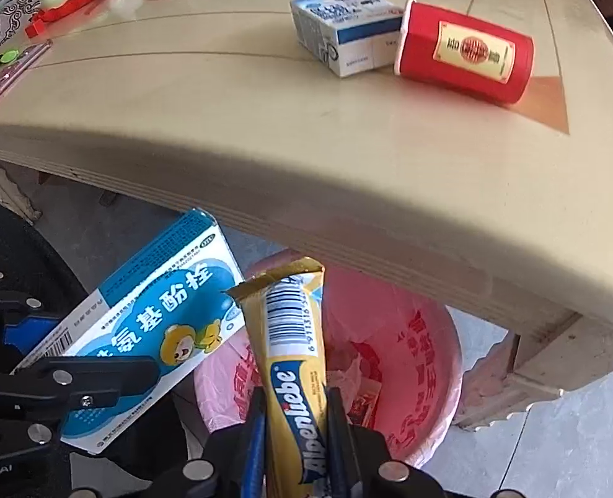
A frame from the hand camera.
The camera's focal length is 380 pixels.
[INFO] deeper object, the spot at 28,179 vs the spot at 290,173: the spot at 28,179
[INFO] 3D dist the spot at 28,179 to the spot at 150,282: 121.3 cm
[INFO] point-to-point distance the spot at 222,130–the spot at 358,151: 8.9 cm
